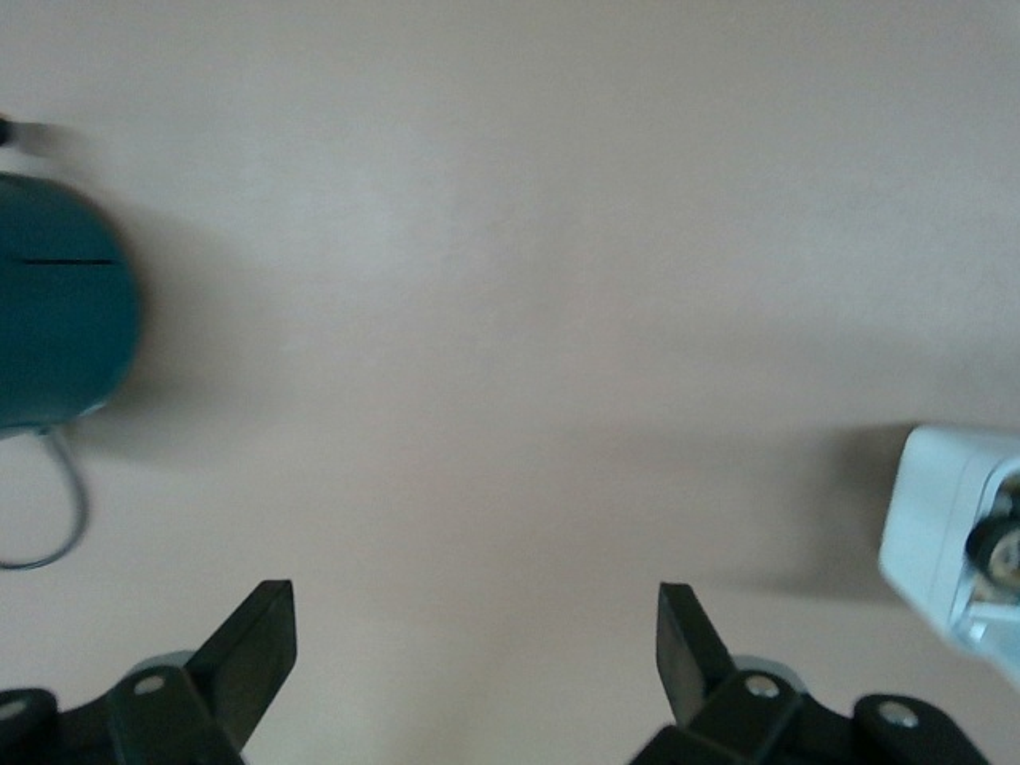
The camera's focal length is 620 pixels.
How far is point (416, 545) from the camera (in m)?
0.59
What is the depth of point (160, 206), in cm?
55.1
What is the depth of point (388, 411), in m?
0.57
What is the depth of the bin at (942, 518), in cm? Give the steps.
Actual span ≈ 16.3 cm
Opposite edges: (949, 427), (949, 643)
Span in pixels = 643 - 427 = 216 px
Depth = focal length * actual span / span in pixels = 620 * 16.3 / 216 = 46.8 cm
